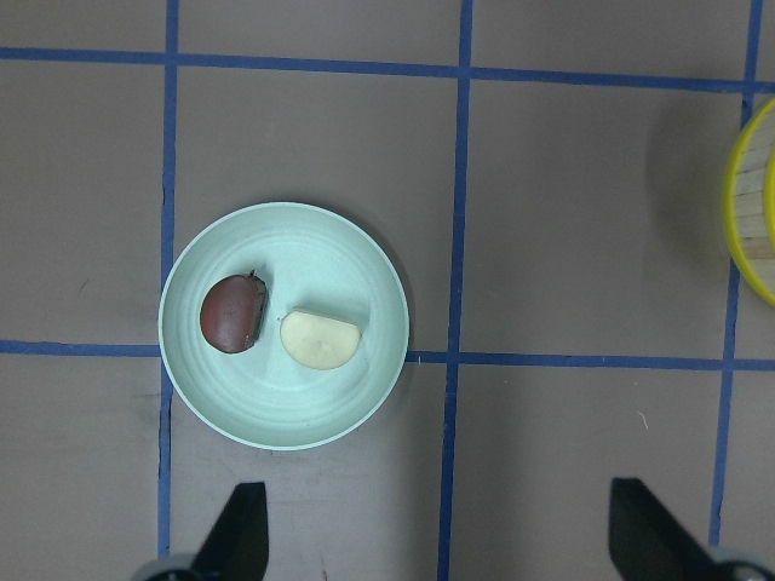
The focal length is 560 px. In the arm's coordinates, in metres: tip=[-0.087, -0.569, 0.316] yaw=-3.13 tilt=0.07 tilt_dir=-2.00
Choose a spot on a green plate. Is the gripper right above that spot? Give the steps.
Green plate: pixel (319, 263)
Spot straight below the gripper: (396, 346)
Gap right in the picture ≈ -0.064 m
Gap up in the picture ≈ 0.068 m
Picture right, in the arm's axes = (cos(yaw), sin(yaw)) = (cos(-3.13), sin(-3.13)) = (-1.000, -0.012)
Picture up, in the arm's axes = (-sin(yaw), cos(yaw)) = (0.012, -1.000)
Move = gap right × picture right + gap up × picture up = -0.064 × (-1.000, -0.012) + 0.068 × (0.012, -1.000) = (0.065, -0.067) m
New position = tip + move = (-0.087, -0.569) + (0.065, -0.067) = (-0.022, -0.636) m
Distance to move = √(0.065² + (-0.067)²) = 0.093 m
Lined up (within 0.02 m)? 0.093 ≥ 0.02, so no
